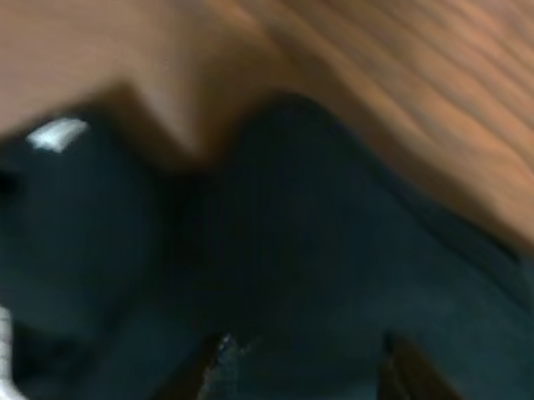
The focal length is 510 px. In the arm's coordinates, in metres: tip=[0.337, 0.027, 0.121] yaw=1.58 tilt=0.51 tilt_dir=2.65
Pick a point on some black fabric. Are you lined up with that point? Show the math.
Black fabric: pixel (287, 251)
Where the gripper would land: (214, 248)
Offset right in the picture ≈ 0.032 m
Offset up in the picture ≈ -0.002 m
Picture right, in the arm's axes = (cos(yaw), sin(yaw)) = (cos(1.58), sin(1.58)) = (-0.009, 1.000)
Picture up, in the arm's axes = (-sin(yaw), cos(yaw)) = (-1.000, -0.009)
Move = offset right × picture right + offset up × picture up = 0.032 × (-0.009, 1.000) + (-0.002) × (-1.000, -0.009) = (0.002, 0.032) m
New position = tip + move = (0.337, 0.027) + (0.002, 0.032) = (0.339, 0.059) m
Length of the move = √(0.002² + 0.032²) = 0.032 m
Lined up (within 0.02 m)? 0.032 ≥ 0.02, so no
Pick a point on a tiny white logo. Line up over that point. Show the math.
Tiny white logo: pixel (52, 136)
Where the gripper would land: (214, 248)
Offset right in the picture ≈ -0.066 m
Offset up in the picture ≈ 0.047 m
Picture right, in the arm's axes = (cos(yaw), sin(yaw)) = (cos(1.58), sin(1.58)) = (-0.009, 1.000)
Picture up, in the arm's axes = (-sin(yaw), cos(yaw)) = (-1.000, -0.009)
Move = offset right × picture right + offset up × picture up = -0.066 × (-0.009, 1.000) + 0.047 × (-1.000, -0.009) = (-0.046, -0.066) m
New position = tip + move = (0.337, 0.027) + (-0.046, -0.066) = (0.291, -0.039) m
Length of the move = √((-0.046)² + (-0.066)²) = 0.080 m
Lined up already (within 0.02 m)? 0.080 ≥ 0.02, so no
